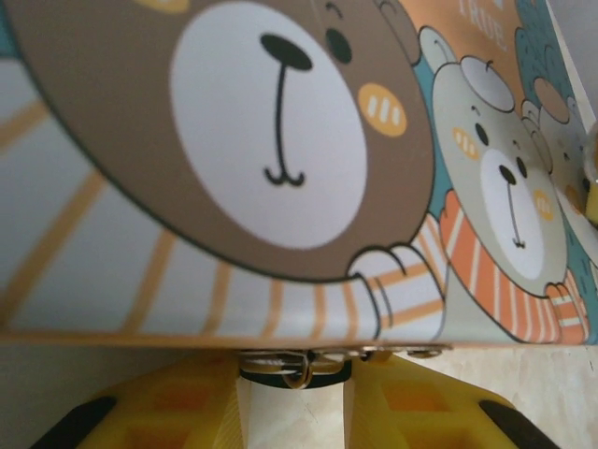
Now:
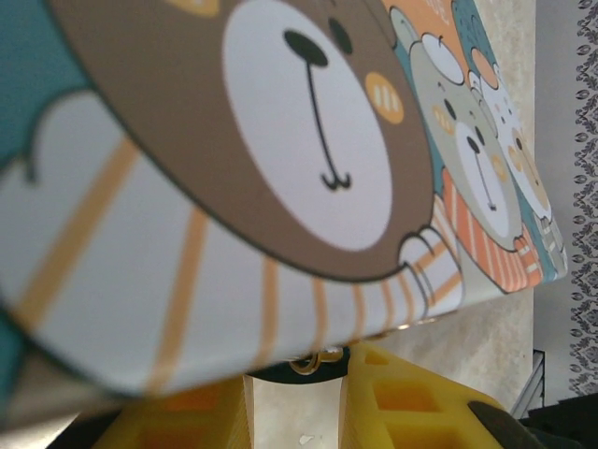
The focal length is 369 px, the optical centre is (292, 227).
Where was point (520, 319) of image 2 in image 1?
out of view
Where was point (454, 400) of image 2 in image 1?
on the gripper
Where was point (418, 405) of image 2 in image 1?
on the gripper
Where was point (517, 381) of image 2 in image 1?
out of view
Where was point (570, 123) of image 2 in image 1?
out of view
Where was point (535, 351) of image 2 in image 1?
out of view
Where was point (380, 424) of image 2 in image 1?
on the gripper
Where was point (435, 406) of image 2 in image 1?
on the gripper
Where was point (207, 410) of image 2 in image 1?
on the gripper
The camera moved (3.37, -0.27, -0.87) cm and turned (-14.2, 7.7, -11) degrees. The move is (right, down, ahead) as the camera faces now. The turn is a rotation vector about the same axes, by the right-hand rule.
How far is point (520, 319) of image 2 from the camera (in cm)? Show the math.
In image 1: out of view, so can't triangulate
Estimated depth: about 48.9 cm
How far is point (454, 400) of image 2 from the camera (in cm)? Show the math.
In image 1: it moves with the camera, so can't triangulate
Estimated depth: about 6.4 cm
